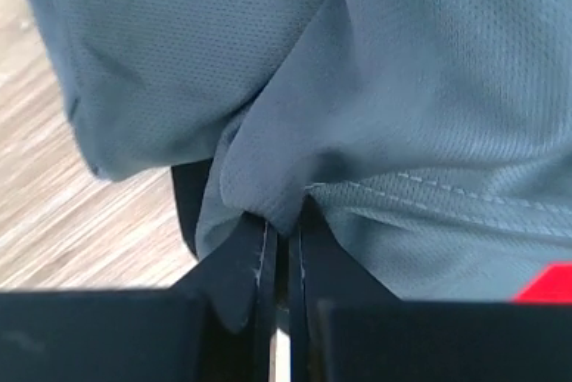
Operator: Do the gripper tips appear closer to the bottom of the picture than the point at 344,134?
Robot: yes
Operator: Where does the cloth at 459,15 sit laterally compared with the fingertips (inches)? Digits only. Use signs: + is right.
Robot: 1.3
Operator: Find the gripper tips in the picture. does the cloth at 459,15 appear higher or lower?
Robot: higher
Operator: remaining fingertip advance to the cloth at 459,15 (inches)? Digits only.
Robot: 0.2
